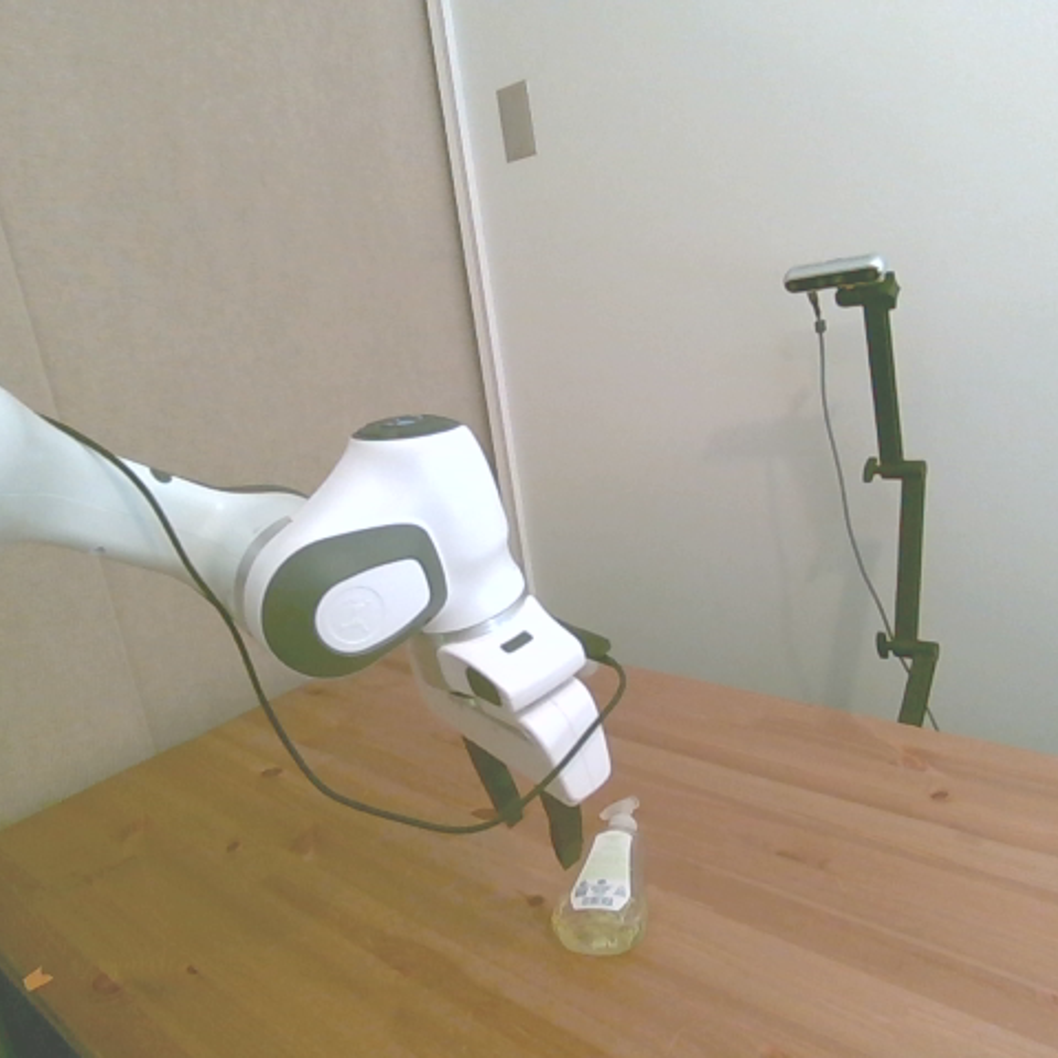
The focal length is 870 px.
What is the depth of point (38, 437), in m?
0.44
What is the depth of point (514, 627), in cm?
57.0
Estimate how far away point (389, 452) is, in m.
0.51
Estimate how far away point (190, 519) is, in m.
0.55
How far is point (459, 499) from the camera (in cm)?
53.0
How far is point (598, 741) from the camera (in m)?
0.56
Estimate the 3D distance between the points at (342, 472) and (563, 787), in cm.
24.1
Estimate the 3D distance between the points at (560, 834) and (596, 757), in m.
0.10
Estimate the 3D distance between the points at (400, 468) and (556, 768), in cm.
21.0
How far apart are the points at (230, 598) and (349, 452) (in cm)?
11.5
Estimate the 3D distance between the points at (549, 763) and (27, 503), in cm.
33.2
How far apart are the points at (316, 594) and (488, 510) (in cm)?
12.2
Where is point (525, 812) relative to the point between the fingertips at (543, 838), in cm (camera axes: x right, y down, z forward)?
-1.5, -1.2, 2.6
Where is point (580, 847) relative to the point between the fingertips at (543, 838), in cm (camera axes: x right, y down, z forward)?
2.9, -0.4, -3.0
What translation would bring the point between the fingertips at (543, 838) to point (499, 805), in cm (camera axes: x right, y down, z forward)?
-3.5, -2.2, 1.3
